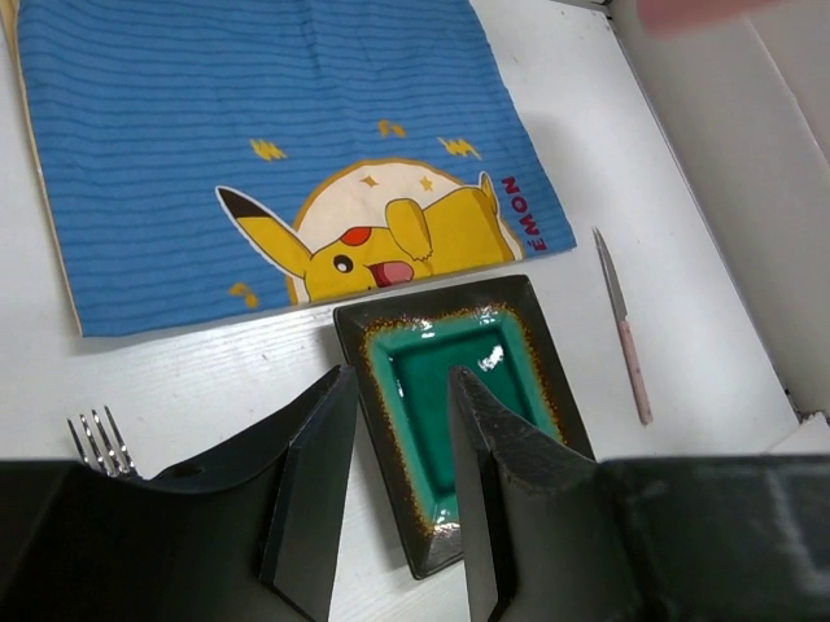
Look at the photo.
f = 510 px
To be level with the blue cloth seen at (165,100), the gripper must still advance 29.7 centimetres.
The TCP must translate sideways to align with the fork, by 17.7 centimetres left.
The horizontal offset in the image from the tool tip to the blue cloth is 19.0 centimetres left.
Depth-wise, along the approach, the plate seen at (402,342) lies in front of the fingers by 16.2 centimetres.
